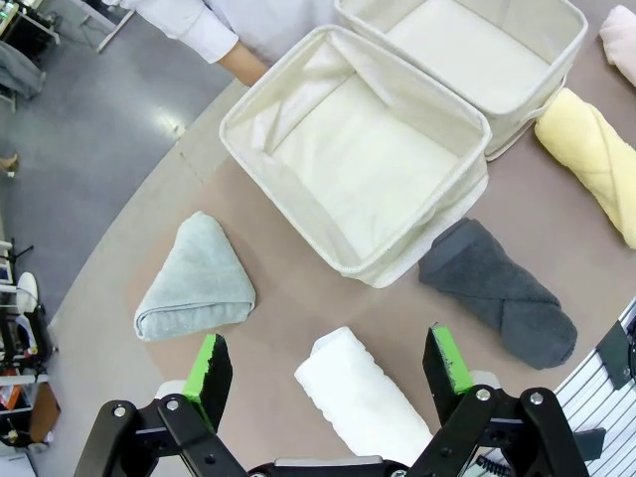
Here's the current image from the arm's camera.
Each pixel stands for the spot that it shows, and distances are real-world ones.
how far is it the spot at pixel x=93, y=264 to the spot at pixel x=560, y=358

7.5 feet

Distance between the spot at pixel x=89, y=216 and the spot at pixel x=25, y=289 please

3.2 feet

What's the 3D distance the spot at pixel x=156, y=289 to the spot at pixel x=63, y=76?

11.6 feet

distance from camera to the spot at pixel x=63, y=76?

8.4 feet

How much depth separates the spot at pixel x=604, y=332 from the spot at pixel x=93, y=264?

5.1 feet

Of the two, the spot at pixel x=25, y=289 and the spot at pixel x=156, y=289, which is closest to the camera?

the spot at pixel x=156, y=289

